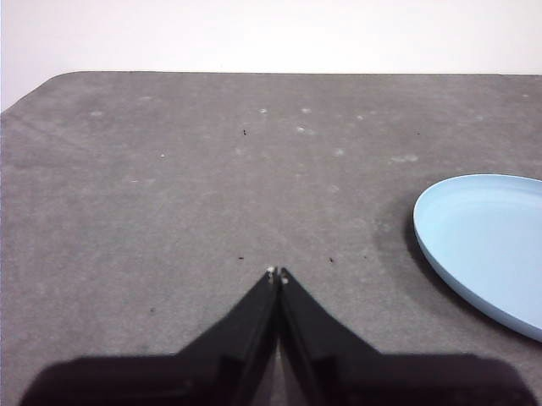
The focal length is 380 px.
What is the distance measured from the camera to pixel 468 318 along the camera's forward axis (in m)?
0.27

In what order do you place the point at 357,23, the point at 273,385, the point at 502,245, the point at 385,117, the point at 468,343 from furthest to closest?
the point at 357,23 → the point at 385,117 → the point at 502,245 → the point at 468,343 → the point at 273,385

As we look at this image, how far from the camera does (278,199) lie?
381 mm

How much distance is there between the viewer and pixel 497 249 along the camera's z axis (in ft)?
1.06

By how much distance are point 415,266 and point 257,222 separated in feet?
0.46

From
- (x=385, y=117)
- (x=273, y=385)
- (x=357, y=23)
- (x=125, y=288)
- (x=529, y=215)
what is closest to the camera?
(x=273, y=385)

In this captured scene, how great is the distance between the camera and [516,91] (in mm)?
687

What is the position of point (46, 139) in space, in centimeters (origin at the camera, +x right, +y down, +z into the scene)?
(-28.3, -7.9, 47.3)

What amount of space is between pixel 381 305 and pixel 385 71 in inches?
23.93

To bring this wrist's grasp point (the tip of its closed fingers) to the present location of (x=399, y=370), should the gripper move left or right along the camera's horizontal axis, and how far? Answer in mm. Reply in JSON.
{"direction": "right", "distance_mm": 17}

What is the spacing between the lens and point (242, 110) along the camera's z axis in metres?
0.57

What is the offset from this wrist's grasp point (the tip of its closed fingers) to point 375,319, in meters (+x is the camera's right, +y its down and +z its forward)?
(0.067, 0.052, 0.131)

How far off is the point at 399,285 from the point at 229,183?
0.20 m

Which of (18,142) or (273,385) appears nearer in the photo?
(273,385)

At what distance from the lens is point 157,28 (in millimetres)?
687

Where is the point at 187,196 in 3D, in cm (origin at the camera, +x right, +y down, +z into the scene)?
(-8.9, -0.7, 38.0)

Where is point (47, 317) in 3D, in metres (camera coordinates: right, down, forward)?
(-0.153, 0.076, 0.256)

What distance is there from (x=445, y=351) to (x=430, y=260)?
69mm

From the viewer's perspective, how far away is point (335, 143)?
1.616ft

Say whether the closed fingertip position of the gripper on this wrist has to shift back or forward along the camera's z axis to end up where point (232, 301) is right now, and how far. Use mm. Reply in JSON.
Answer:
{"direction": "forward", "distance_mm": 139}

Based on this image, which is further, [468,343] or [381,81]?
[381,81]

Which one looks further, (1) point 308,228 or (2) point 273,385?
(1) point 308,228

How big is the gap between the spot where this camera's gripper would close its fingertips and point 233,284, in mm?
159

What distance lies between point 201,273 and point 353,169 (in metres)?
0.22

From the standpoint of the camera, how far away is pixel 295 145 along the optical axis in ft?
1.59

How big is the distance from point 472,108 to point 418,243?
15.10 inches

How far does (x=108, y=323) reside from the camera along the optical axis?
0.831 ft
